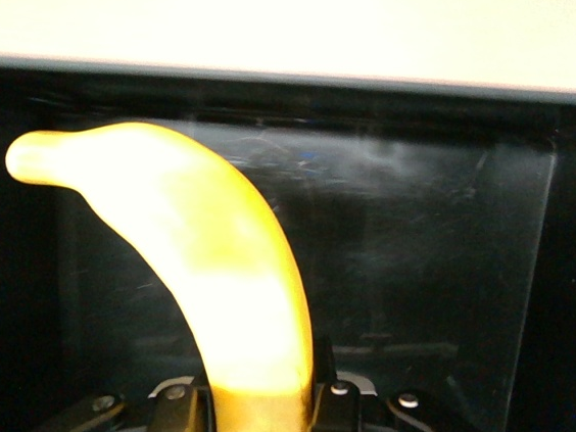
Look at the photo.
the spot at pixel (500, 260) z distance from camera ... 9.5 in.
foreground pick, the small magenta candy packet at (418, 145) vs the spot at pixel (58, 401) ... Not found.
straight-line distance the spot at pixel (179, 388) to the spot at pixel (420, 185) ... 6.9 in.
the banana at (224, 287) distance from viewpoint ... 4.0 in.
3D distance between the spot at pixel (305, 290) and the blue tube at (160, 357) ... No blue tube in view.
